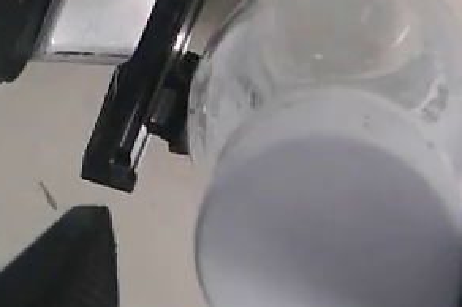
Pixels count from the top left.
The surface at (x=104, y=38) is 6 inches above the work surface.
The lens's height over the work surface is 13 inches.
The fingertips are 8 inches off the work surface.
